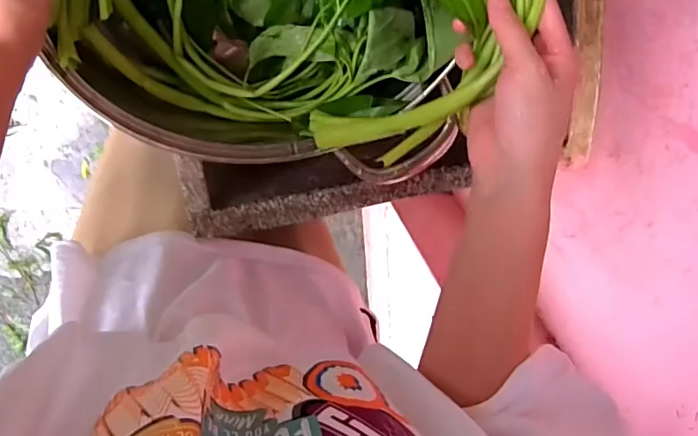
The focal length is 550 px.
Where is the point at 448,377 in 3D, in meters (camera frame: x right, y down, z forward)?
(0.066, 0.102, 0.339)

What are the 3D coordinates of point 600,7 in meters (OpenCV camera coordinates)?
(0.270, -0.220, 0.500)

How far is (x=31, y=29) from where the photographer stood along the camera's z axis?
27.9 cm

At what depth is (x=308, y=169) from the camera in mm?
580

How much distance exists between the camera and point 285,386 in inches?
11.42

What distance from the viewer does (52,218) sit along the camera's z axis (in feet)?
4.233

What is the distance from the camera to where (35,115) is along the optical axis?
1159 mm

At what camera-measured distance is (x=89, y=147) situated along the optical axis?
1204 millimetres

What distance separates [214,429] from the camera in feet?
0.825

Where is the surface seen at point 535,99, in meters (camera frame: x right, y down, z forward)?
(0.108, -0.068, 0.295)

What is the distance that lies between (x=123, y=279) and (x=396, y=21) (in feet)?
1.084

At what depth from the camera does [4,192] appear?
1224 mm

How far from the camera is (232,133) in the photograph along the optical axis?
44.4 centimetres

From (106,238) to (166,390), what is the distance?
0.354 meters
